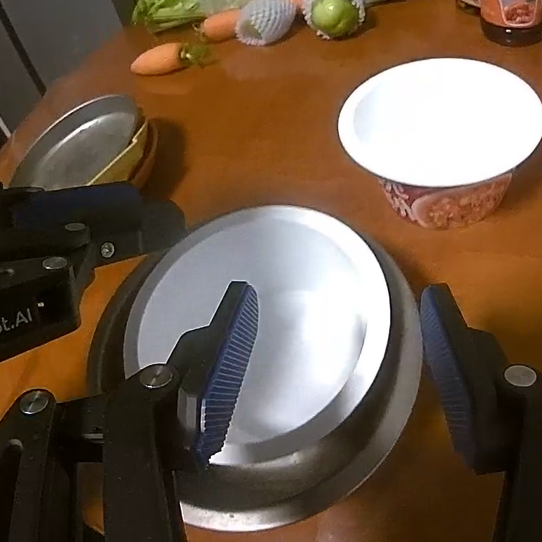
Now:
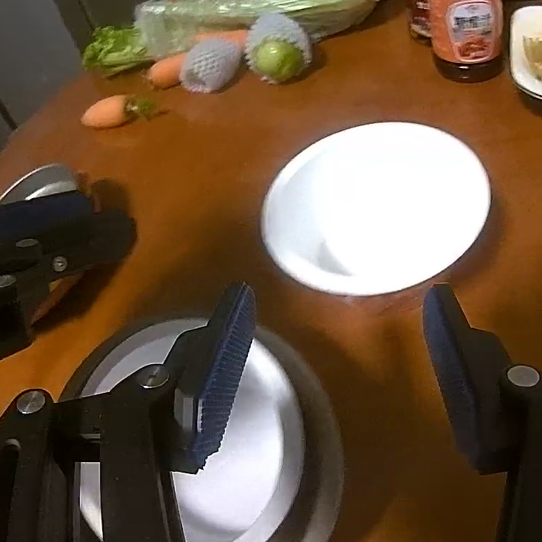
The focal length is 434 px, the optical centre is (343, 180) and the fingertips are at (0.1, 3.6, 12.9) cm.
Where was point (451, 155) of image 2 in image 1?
[507, 86]
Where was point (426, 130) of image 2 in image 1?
[483, 65]
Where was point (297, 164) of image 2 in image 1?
[355, 98]
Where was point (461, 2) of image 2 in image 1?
out of view
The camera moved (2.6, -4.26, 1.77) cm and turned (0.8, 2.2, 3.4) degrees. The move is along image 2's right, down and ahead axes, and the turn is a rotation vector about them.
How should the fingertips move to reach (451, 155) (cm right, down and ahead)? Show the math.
Match in image 1: (507, 86)
Lens distortion: too large to triangulate
Estimated depth ~ 21.9 cm
Right of the camera ~ 5.6 cm
Down from the camera ~ -1.3 cm
From the fingertips = (right, down, depth) - fingertips = (5.6, -1.3, 21.9) - (0.1, 3.6, 12.9) = (5.5, -4.9, 9.0) cm
Is that point where the fingertips would close? no
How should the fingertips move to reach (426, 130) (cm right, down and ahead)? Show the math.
Match in image 1: (483, 65)
Lens distortion: too large to triangulate
Estimated depth ~ 23.2 cm
Right of the camera = (x - centre x) * depth / focal length = (426 - 343) * 23.2 / 434 = 4.4 cm
Down from the camera = (y - centre y) * depth / focal length = (130 - 180) * 23.2 / 434 = -2.7 cm
From the fingertips = (right, down, depth) - fingertips = (4.4, -2.7, 23.2) - (0.1, 3.6, 12.9) = (4.3, -6.3, 10.3) cm
Is that point where the fingertips would close? no
